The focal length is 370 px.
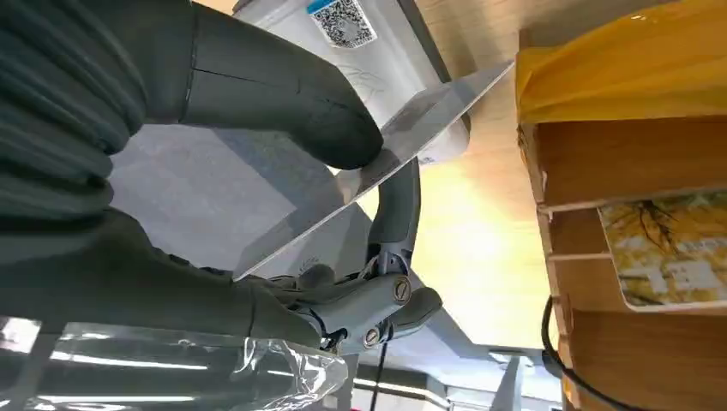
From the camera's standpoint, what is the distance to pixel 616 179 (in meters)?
0.138

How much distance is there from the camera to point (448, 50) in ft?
0.619

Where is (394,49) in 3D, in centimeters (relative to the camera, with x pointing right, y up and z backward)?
(1.4, 7.0, -16.4)

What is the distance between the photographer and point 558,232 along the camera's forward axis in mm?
162

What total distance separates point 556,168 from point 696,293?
0.240 ft

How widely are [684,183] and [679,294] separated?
0.052 metres

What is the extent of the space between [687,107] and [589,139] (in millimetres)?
40

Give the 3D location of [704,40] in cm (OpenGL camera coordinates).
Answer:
(11.0, 5.4, -11.9)

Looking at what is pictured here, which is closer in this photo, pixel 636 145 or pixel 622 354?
pixel 636 145

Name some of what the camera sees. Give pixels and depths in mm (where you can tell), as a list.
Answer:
- yellow card (669, 258)
- thin grey card (420, 124)
- white sensor (389, 51): 165 mm

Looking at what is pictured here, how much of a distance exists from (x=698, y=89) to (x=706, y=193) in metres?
0.034

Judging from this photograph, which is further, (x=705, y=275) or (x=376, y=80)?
(x=376, y=80)

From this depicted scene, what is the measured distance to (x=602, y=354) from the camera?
8.08 inches

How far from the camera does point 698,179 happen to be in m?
0.123

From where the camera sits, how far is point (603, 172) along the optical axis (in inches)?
5.59

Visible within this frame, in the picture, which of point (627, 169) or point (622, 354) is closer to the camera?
point (627, 169)

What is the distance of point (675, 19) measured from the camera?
0.415 feet

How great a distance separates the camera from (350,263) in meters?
1.211
